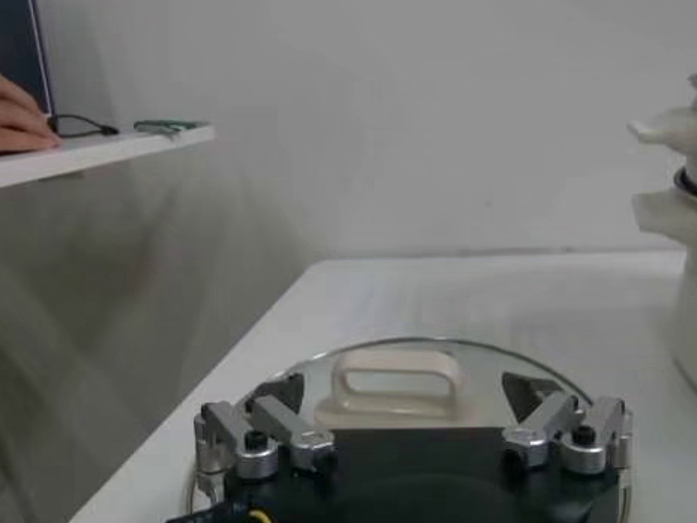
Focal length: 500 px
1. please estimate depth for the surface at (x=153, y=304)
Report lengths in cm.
It's 85.2 centimetres away.
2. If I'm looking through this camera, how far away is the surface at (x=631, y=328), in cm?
It's 44.2 centimetres away.
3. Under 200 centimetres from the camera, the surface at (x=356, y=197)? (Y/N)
Y
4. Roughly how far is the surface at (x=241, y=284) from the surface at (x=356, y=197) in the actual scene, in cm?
They're about 24.1 centimetres apart.
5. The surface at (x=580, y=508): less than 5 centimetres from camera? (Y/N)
N
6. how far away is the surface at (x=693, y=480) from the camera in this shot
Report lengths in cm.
Somewhere near 27.5 centimetres.
